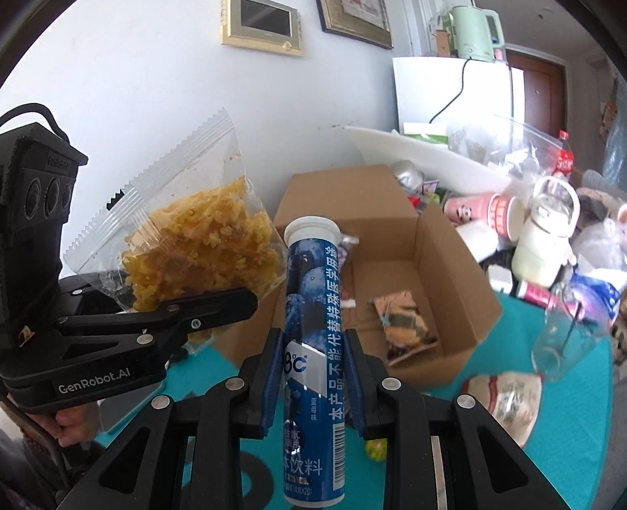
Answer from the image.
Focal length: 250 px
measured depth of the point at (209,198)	11 centimeters.
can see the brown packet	Y.
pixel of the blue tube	(314,337)
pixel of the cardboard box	(403,252)
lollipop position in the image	Lollipop not found.
